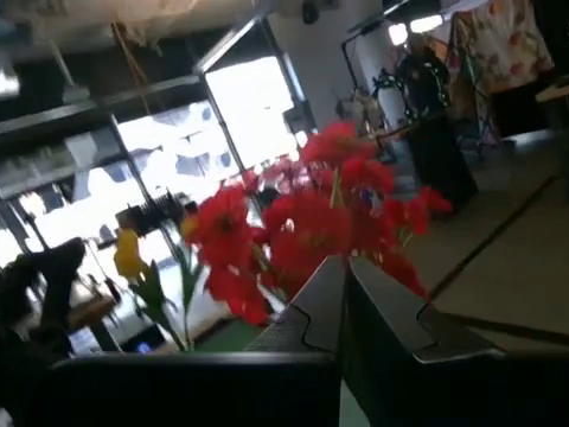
nearer to lens (the surface at (82, 203) / the surface at (18, 288)) ... The surface at (18, 288)
estimated 3D distance, the surface at (480, 135) to the surface at (438, 262) ... 2.9 metres
distance from camera to the surface at (558, 287) ... 1.8 metres
further back: the surface at (438, 262) or the surface at (204, 153) ... The surface at (204, 153)
point-to-point distance the surface at (204, 153)–the surface at (558, 287) ... 3.8 metres
the surface at (93, 138) camera distance ... 4.2 metres
the surface at (480, 135) depth estimate ... 4.8 metres
